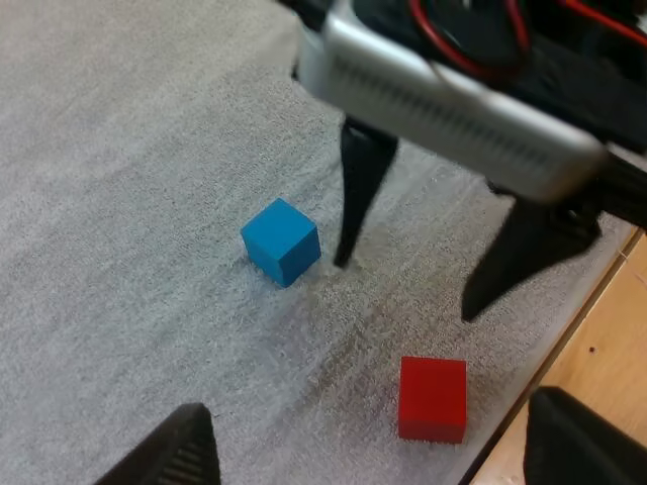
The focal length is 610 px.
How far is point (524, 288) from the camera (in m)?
0.43
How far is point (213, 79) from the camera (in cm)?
57.2
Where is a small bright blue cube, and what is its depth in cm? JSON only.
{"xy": [281, 237], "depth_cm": 42.2}
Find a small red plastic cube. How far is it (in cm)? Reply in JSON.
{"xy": [432, 409], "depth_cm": 33.1}
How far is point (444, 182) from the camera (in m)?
0.49
